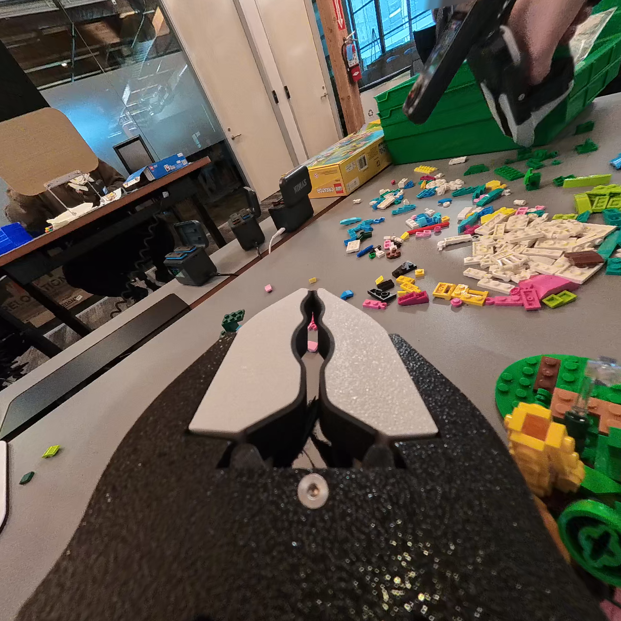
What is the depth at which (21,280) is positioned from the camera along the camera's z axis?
1.152m

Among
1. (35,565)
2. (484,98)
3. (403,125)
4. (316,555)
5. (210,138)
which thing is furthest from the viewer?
(210,138)

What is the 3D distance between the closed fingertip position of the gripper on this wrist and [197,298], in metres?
0.316

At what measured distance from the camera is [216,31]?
319.2 centimetres

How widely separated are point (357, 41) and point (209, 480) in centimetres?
580.1

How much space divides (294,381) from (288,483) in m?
0.029

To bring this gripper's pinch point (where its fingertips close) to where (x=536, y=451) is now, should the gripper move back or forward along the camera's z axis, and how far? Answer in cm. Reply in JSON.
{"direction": "back", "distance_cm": 6.6}

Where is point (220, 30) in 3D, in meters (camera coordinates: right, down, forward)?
(-1.114, -3.454, 3.211)

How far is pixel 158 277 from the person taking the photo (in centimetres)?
161.7

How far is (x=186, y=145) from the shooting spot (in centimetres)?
331.9

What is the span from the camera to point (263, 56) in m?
3.533

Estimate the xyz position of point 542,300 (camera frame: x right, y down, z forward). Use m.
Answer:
(0.162, -0.007, 0.181)

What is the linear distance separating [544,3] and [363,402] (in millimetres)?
406

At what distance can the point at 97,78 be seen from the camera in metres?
2.671

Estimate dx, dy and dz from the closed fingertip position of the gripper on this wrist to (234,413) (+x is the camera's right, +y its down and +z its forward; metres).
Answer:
(-0.020, 0.036, -0.076)

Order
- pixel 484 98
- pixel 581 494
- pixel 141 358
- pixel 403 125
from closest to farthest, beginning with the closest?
pixel 581 494 → pixel 141 358 → pixel 484 98 → pixel 403 125

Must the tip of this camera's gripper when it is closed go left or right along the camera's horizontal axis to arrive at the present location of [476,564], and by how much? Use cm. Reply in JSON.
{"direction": "right", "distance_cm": 2.6}

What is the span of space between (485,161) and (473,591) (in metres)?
0.523

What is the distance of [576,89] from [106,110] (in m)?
3.962

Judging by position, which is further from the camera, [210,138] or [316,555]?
[210,138]

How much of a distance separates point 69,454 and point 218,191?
414.1cm

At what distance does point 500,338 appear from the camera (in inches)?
6.89

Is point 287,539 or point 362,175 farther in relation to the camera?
point 362,175

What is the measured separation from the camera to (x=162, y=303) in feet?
1.427

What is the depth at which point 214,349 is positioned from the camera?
0.290ft

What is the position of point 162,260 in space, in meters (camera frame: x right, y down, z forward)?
(-0.872, -0.294, 1.535)

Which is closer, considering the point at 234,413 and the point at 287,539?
the point at 287,539
